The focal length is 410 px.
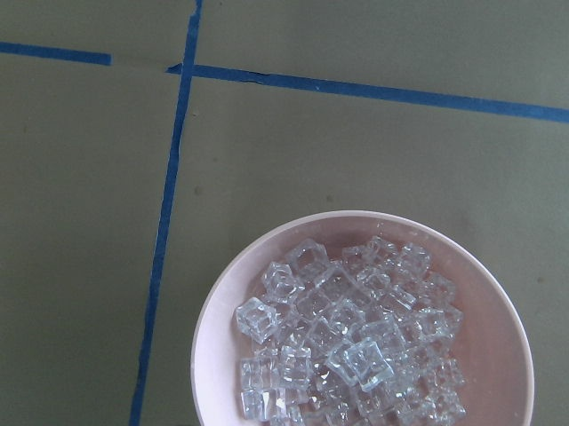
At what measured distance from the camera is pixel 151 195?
1.204 ft

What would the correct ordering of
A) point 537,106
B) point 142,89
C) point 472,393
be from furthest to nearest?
1. point 142,89
2. point 537,106
3. point 472,393

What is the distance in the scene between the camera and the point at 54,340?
38.7 cm

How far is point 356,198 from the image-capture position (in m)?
0.340

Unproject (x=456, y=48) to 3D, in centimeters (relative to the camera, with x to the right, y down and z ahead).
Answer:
(13.5, -12.9, 32.3)

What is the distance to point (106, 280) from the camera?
1.237ft

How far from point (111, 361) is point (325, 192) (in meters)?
0.251

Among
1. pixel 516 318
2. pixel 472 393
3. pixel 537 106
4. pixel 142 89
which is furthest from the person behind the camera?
pixel 142 89

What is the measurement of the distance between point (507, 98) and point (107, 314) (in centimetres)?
38.8

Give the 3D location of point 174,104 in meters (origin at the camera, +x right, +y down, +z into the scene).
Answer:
(-0.097, -0.094, 0.360)

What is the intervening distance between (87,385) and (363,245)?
0.954 ft

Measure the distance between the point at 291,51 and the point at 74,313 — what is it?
308mm

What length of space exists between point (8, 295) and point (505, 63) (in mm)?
484

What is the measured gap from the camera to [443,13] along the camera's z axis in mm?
324

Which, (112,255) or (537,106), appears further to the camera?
(112,255)

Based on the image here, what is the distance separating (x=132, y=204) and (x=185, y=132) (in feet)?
0.265

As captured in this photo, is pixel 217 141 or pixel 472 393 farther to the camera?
pixel 217 141

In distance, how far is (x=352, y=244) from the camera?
298 millimetres

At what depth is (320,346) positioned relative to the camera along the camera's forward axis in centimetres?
29.4

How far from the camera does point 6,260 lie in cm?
39.1

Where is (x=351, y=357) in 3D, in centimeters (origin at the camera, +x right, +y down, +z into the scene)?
(4.4, 9.8, 27.7)

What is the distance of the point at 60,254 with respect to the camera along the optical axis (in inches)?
15.08
